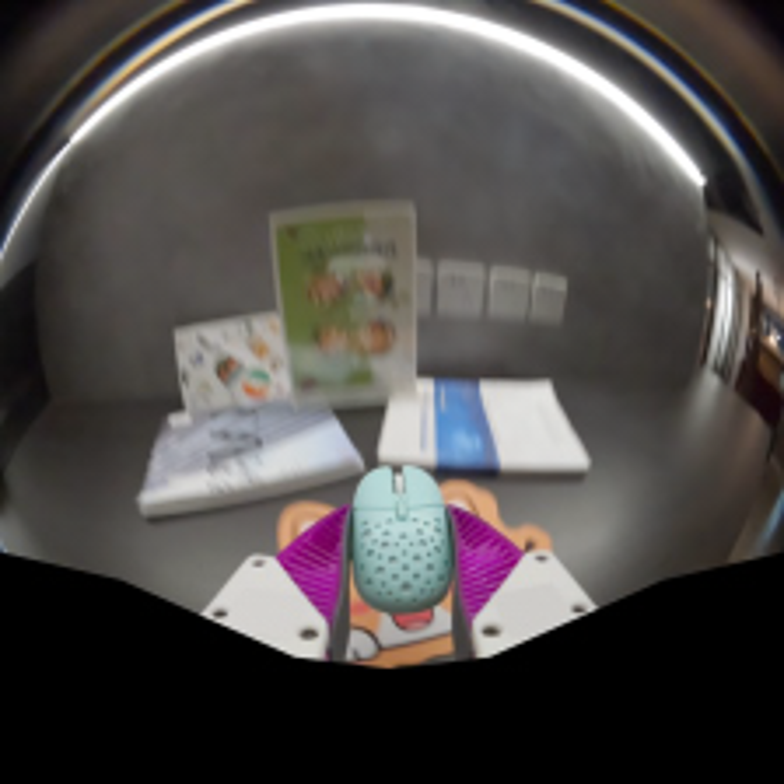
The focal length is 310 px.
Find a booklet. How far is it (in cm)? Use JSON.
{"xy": [344, 274], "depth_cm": 42.5}
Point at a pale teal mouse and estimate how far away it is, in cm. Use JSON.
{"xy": [397, 568], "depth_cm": 10.7}
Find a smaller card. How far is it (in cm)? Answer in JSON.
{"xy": [225, 362], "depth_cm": 48.2}
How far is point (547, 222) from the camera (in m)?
0.488
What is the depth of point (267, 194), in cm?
40.6
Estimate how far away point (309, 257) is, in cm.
40.6
